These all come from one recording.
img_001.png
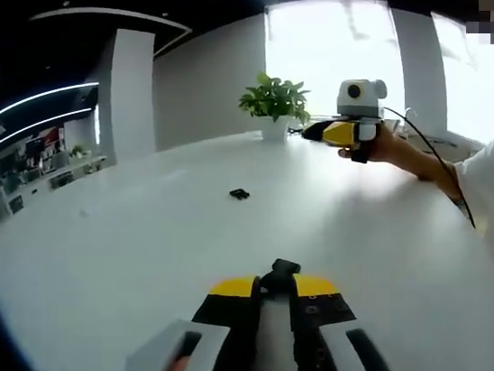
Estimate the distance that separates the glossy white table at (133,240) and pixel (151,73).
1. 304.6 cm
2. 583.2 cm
1
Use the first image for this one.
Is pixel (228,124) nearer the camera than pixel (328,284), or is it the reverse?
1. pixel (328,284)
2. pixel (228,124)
1
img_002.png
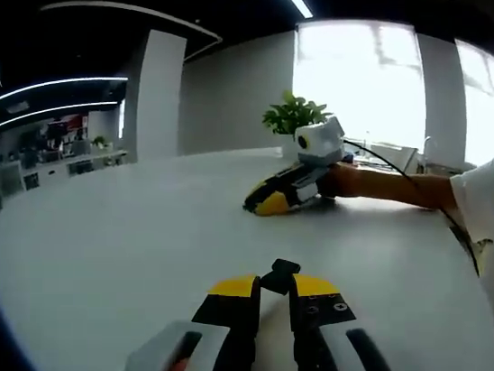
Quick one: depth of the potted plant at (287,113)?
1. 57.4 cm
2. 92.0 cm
2
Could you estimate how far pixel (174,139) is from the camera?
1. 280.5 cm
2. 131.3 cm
1
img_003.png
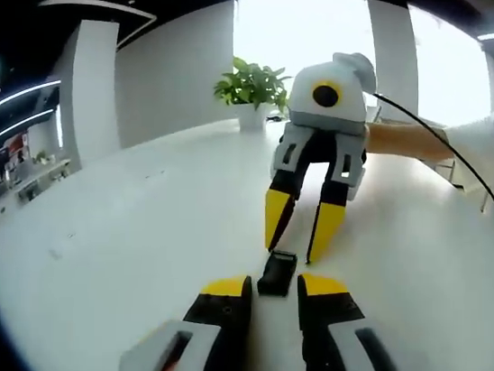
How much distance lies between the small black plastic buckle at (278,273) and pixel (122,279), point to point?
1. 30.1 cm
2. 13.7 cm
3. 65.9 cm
2
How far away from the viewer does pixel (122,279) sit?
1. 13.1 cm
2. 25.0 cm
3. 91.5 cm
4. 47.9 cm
1
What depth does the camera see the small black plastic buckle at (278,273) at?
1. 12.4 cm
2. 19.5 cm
1
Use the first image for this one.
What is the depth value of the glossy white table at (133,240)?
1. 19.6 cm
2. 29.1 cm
1
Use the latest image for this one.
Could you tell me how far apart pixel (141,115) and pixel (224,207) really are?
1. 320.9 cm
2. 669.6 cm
1
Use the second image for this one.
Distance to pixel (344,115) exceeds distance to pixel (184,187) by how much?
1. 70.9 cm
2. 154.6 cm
2
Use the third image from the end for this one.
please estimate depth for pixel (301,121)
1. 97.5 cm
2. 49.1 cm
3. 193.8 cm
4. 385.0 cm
1
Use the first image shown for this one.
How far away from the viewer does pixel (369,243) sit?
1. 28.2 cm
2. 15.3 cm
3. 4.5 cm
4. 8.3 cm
2
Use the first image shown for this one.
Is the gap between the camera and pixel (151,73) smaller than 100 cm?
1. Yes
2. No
2
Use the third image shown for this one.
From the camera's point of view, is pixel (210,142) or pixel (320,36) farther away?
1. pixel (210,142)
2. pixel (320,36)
2
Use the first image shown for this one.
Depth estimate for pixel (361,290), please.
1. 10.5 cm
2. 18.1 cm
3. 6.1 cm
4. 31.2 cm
1
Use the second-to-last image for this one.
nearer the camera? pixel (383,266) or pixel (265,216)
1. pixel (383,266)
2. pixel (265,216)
1
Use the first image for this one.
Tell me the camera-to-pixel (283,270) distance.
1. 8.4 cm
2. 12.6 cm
2
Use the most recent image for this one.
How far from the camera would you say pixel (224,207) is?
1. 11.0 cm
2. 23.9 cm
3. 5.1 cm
2
